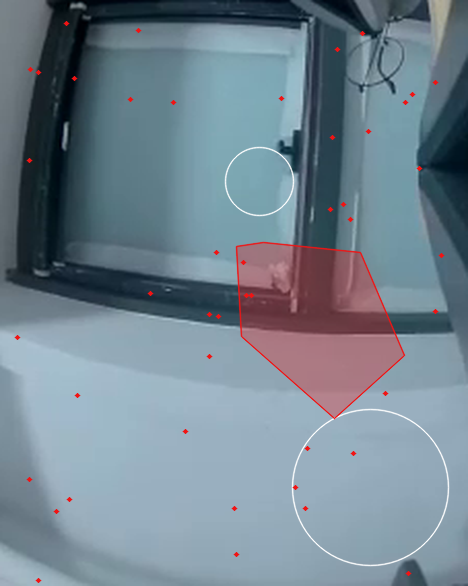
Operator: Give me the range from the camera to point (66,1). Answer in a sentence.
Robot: By my estimate, point (66,1) is 62.7cm from the camera.
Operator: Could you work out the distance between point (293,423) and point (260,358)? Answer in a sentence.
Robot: A straight line from point (293,423) to point (260,358) would be 14.8cm long.
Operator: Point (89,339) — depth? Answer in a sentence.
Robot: The photo places point (89,339) at a depth of 68.3cm.
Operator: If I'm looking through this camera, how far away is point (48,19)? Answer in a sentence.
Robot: From the viewpoint of this photo, point (48,19) is 67.4cm away.
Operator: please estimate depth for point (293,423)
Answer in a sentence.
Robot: The photo places point (293,423) at a depth of 59.3cm.
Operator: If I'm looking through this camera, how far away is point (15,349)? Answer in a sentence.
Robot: The photo places point (15,349) at a depth of 64.4cm.
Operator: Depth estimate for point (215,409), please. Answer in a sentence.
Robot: The estimated depth of point (215,409) from the camera is 60.3cm.
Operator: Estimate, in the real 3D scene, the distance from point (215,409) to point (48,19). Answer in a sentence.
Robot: The direct distance between point (215,409) and point (48,19) works out to 117.7cm.
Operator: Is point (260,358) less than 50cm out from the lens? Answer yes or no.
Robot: No
